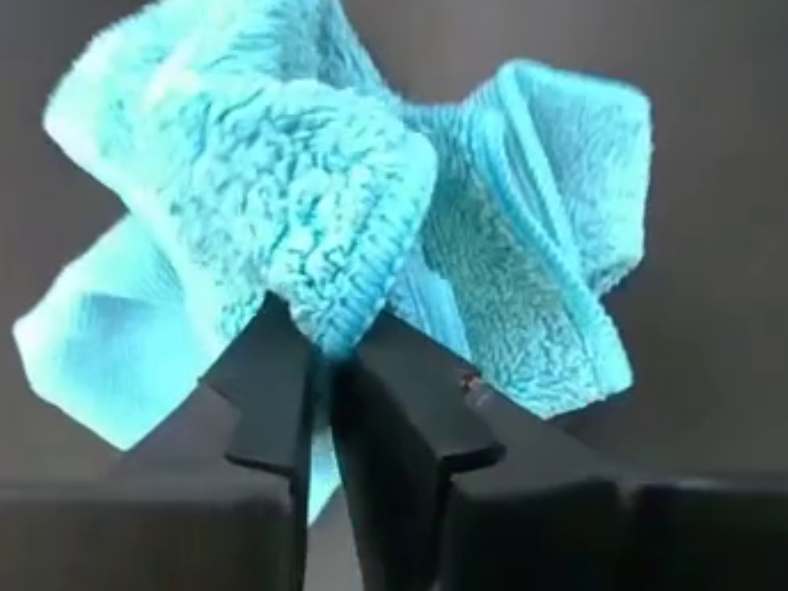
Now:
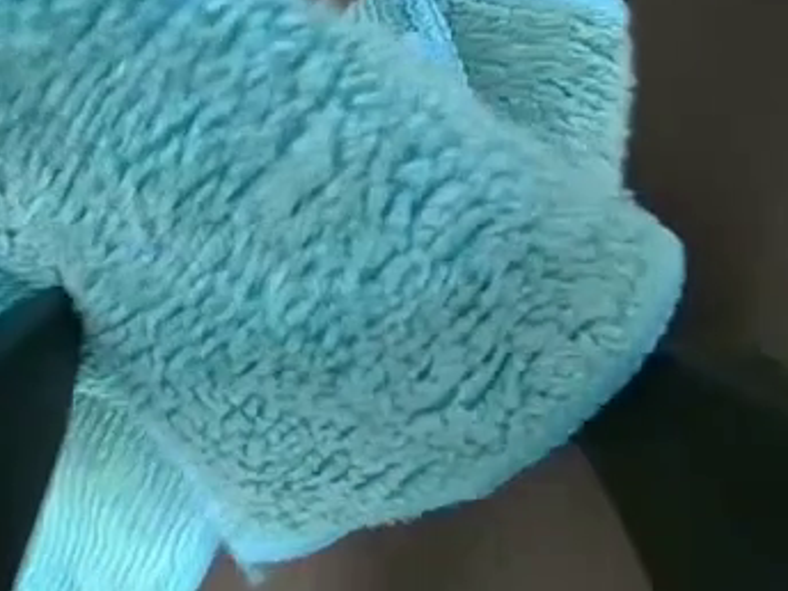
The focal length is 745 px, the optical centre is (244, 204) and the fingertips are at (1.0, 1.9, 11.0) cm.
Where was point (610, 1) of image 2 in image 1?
[639, 97]
